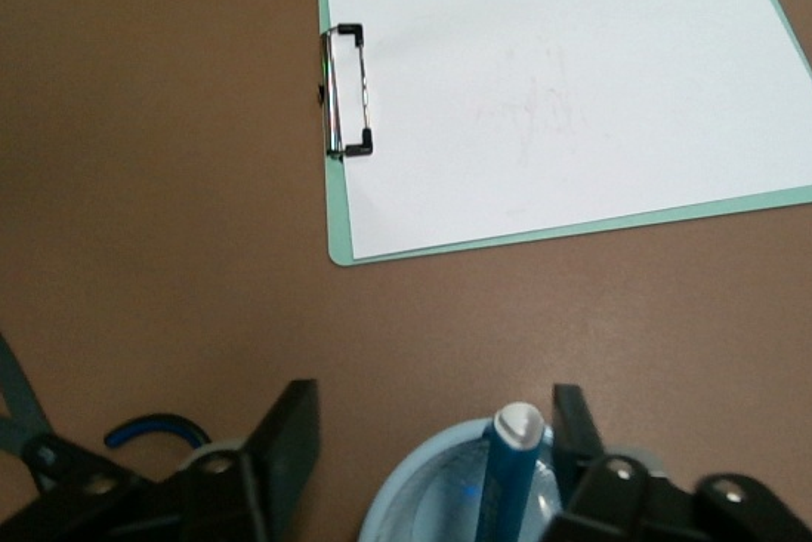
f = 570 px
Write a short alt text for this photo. A robot gripper above a brown table with a clipboard and a marker in a round container.
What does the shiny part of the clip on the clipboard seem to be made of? It looks like it is made of metal.
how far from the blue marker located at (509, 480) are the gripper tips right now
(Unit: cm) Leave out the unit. 2.9
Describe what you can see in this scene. A pale green clipboard holding white paper lies on a brown surface. Nearer the camera, a blue marker with a whitish end stands in a light blue round container between two black gripper jaws. Part of a pair of scissors with a dark handle seems to show at the lower left.
